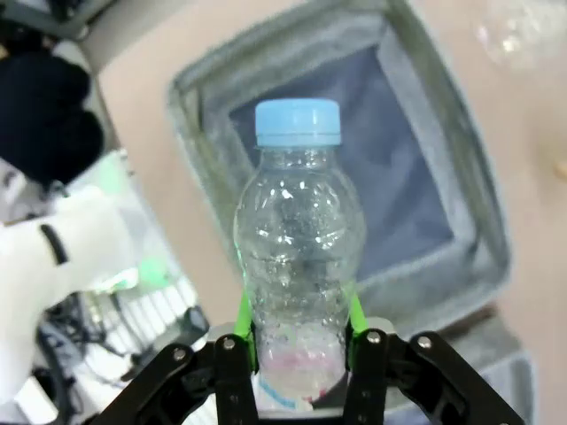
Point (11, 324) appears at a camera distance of 9.1 in.
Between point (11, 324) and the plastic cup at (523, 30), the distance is 25.3 in.
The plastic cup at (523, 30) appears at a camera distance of 10.0 in.
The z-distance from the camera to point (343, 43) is 11.2 in.
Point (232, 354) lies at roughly 3.9 in from the camera.
